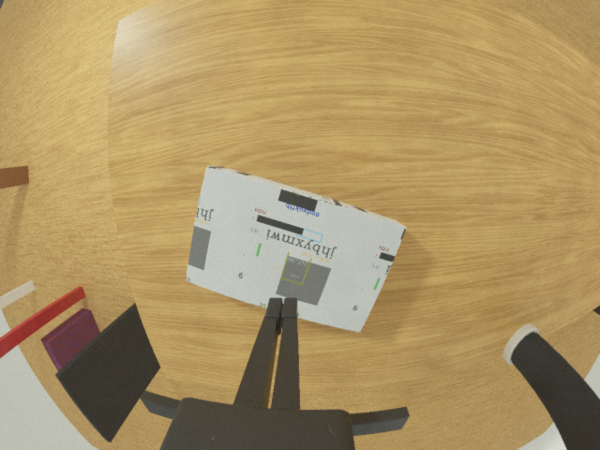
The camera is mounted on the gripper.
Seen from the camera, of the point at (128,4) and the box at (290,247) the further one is the point at (128,4).
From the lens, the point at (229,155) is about 0.267 metres away.
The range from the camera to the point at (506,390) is 1.349 metres.
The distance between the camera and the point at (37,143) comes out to 1.022 metres.
